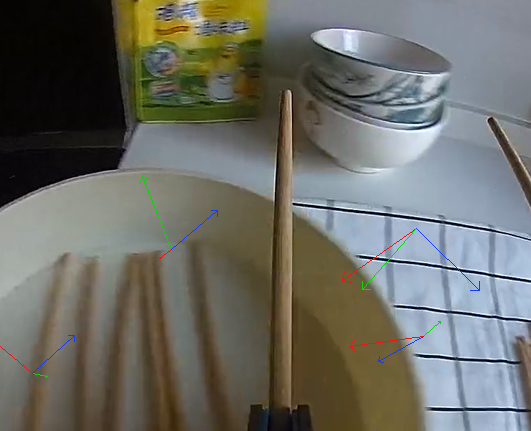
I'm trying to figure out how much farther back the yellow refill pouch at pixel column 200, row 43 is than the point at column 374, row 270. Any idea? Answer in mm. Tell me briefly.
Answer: Approximately 85 mm.
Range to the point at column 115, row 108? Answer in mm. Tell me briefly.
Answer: Close to 398 mm.
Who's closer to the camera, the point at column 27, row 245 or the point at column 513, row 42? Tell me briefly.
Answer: the point at column 27, row 245
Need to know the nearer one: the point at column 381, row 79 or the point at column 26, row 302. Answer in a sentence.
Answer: The point at column 26, row 302 is the nearer one.
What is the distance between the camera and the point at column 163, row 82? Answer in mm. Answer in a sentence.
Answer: Its depth is about 420 mm.
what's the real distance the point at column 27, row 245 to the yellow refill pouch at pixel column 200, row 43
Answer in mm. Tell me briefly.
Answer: Roughly 255 mm.
